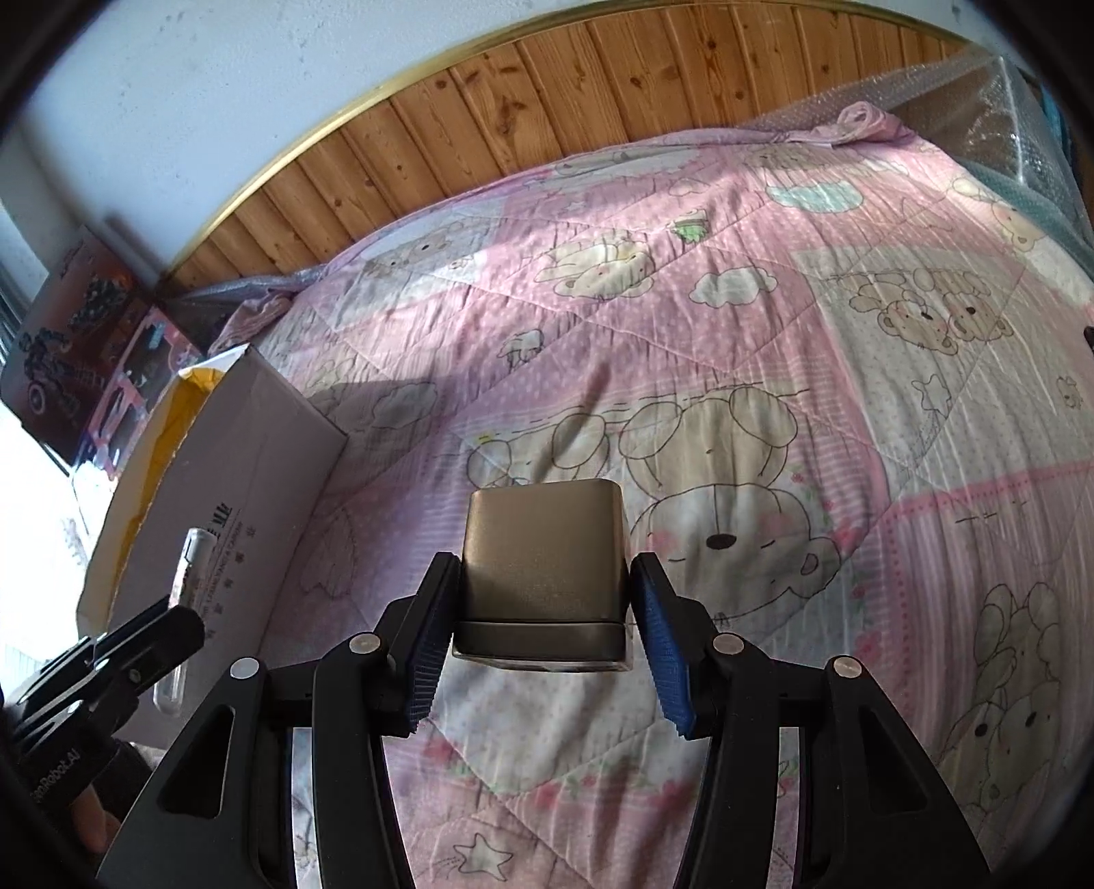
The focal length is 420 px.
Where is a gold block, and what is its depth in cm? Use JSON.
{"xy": [543, 567], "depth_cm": 10.9}
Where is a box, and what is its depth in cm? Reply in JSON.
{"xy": [260, 438], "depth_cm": 25.0}
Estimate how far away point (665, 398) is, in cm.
23.6
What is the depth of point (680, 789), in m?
0.13
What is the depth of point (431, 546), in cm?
24.0
